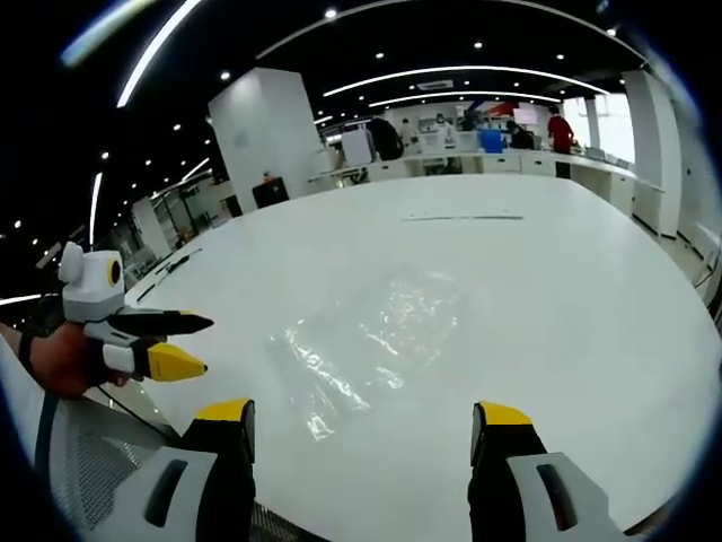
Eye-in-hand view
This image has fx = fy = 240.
Q: Find the depth of the bag at (367, 340).
Options: 26 cm | 16 cm
A: 26 cm
Q: Find the depth of pixel (386, 382).
Options: 14 cm | 30 cm | 21 cm
A: 21 cm
Q: Find the depth of pixel (407, 99).
Options: 188 cm | 87 cm | 405 cm
A: 405 cm
